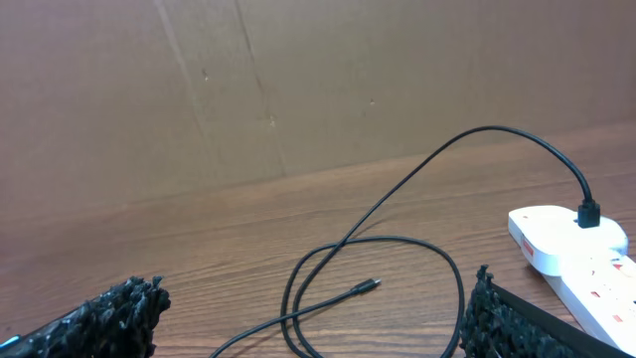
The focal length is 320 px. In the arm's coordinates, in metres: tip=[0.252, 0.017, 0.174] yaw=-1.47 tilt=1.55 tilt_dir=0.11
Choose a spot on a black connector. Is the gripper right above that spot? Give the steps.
Black connector: pixel (588, 220)
Going straight down, the gripper lands: below the image
Gap right in the image ~ 0.200 m
Gap up in the image ~ 0.152 m
Image right, in the arm's axes = (cos(yaw), sin(yaw)) = (cos(-1.47), sin(-1.47)) = (0.101, -0.995)
Image up, in the arm's axes = (-sin(yaw), cos(yaw)) = (0.995, 0.101)
Move = gap right * image right + gap up * image up = 0.200 * (0.101, -0.995) + 0.152 * (0.995, 0.101) = (0.171, -0.184) m
New position = tip + move = (0.252, 0.017) + (0.171, -0.184) = (0.423, -0.167) m
Length of the move = sqrt(0.171**2 + (-0.184)**2) = 0.251 m
Lined up (within 0.02 m)? 0.251 >= 0.02, so no
